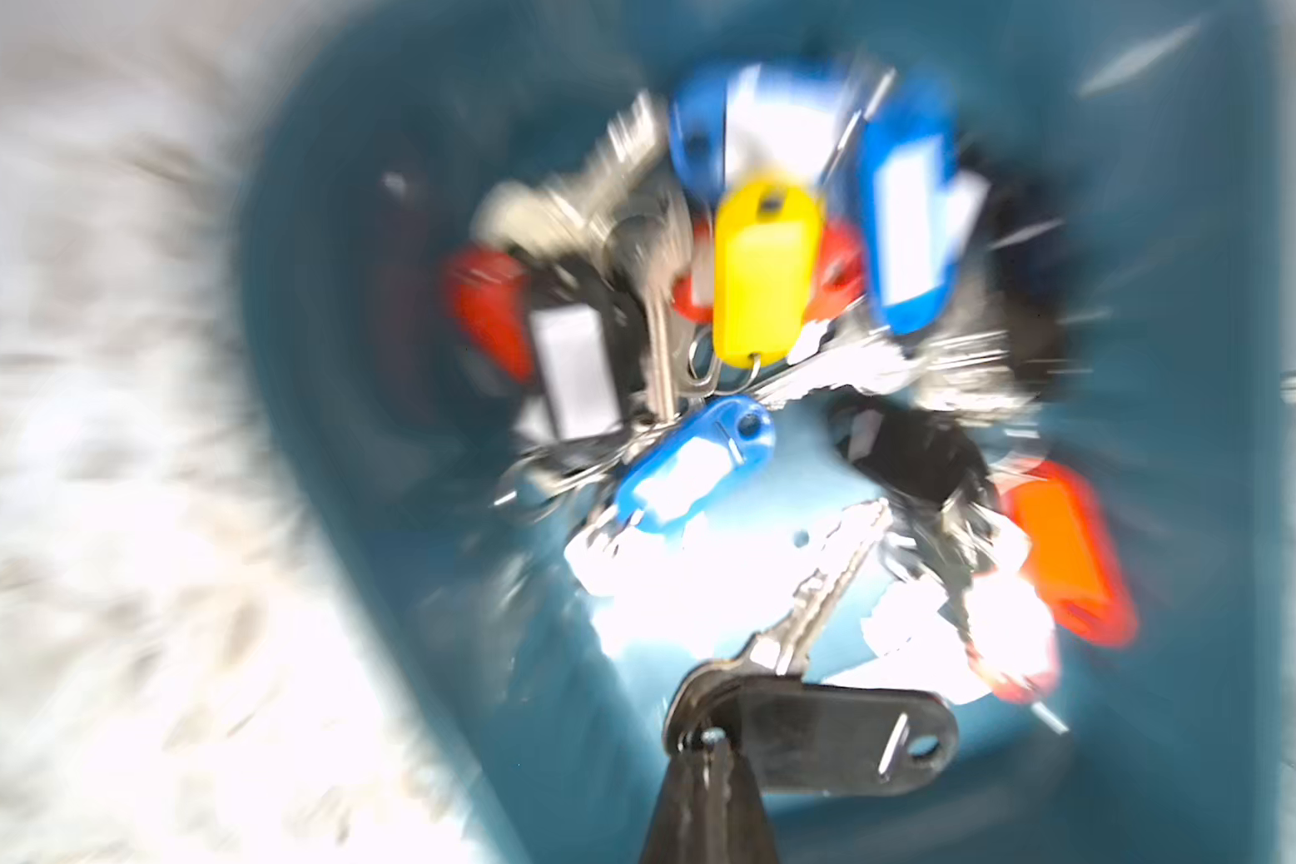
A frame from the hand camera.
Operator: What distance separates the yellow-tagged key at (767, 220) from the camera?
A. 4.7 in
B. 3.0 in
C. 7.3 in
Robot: A. 4.7 in
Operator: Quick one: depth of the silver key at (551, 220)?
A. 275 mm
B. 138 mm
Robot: B. 138 mm
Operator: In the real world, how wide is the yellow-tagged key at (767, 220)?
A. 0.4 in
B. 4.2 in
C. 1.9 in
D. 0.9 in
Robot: D. 0.9 in
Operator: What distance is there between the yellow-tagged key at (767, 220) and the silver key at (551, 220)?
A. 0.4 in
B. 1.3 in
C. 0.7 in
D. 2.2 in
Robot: D. 2.2 in
